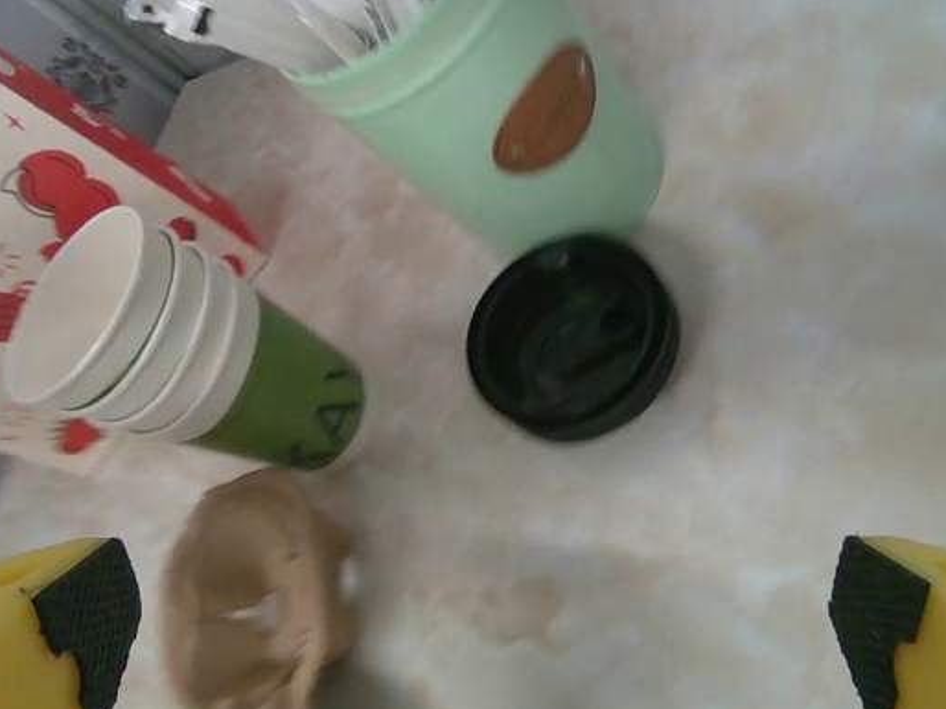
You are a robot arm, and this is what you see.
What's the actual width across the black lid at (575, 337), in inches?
About 3.3 in
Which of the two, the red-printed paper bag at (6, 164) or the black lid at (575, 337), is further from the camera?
The red-printed paper bag
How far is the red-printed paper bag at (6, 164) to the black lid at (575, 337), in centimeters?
About 32.6 cm
